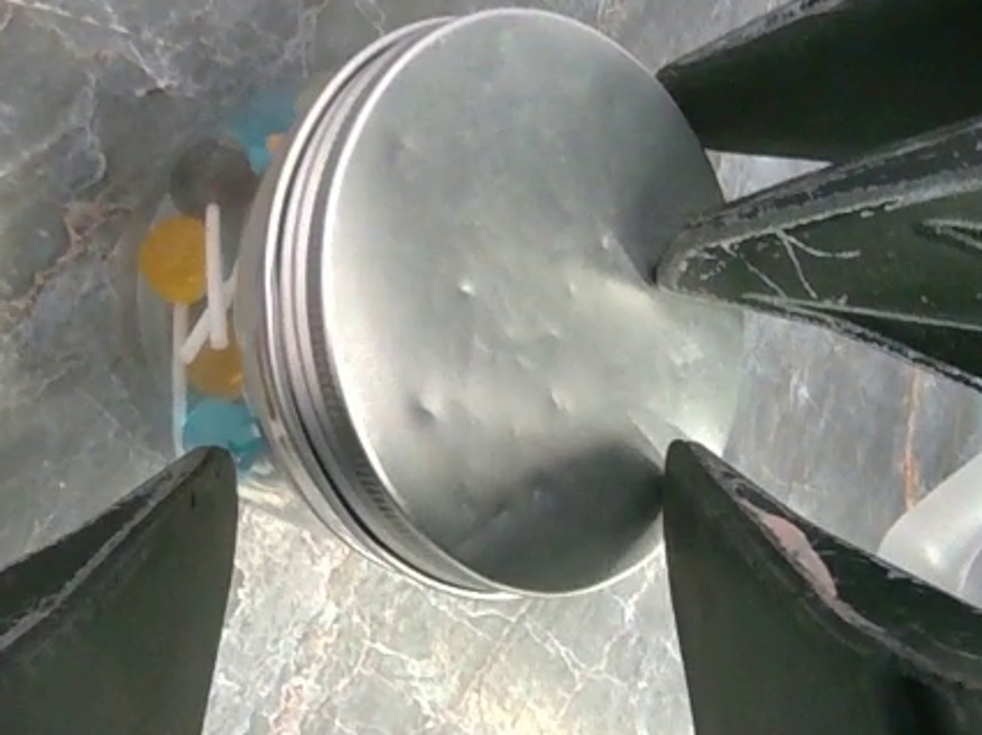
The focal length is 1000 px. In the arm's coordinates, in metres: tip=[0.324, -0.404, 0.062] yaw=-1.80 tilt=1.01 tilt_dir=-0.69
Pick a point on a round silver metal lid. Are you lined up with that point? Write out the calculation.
Round silver metal lid: pixel (479, 366)
Spot straight below the gripper: (444, 465)
Offset right in the picture ~ -0.008 m (as if seen from straight overhead; perspective puts the point's pixel right of the landing spot)
Offset up in the picture ~ 0.016 m
Picture right, in the arm's axes = (cos(yaw), sin(yaw)) = (cos(-1.80), sin(-1.80)) = (-0.227, -0.974)
Picture up, in the arm's axes = (-sin(yaw), cos(yaw)) = (0.974, -0.227)
Move = offset right * picture right + offset up * picture up = -0.008 * (-0.227, -0.974) + 0.016 * (0.974, -0.227) = (0.017, 0.004) m
New position = tip + move = (0.324, -0.404) + (0.017, 0.004) = (0.341, -0.400) m
Distance to move = sqrt(0.017**2 + 0.004**2) = 0.017 m
Lined up (within 0.02 m)? 0.017 < 0.02, so yes
